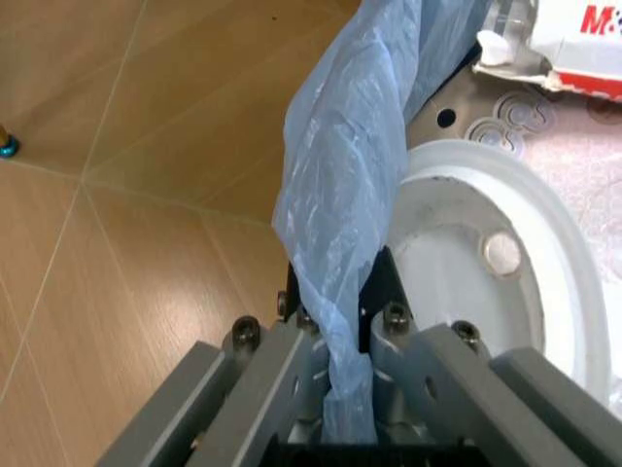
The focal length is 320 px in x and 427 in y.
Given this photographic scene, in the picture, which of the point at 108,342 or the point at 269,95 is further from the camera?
the point at 269,95

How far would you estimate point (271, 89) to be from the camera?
621mm

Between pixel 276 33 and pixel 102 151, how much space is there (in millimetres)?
373

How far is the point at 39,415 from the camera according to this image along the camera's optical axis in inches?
17.40

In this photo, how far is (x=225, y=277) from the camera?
0.520 meters

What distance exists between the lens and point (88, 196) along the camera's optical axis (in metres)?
0.528

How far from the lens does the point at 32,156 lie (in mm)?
533

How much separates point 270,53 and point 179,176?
26.5cm

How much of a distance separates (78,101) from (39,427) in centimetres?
40.6

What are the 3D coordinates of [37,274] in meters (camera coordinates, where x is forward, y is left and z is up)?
(0.488, 0.424, -0.046)

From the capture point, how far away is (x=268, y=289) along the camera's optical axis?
523 millimetres

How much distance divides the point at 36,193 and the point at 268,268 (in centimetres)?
39.5

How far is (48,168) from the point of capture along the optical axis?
53.1 cm

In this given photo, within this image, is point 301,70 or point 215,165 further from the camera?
point 301,70

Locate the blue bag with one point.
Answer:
[350,185]

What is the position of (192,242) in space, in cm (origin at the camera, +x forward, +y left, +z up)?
(52.9, 19.5, -0.9)

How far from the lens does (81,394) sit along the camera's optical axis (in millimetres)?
454
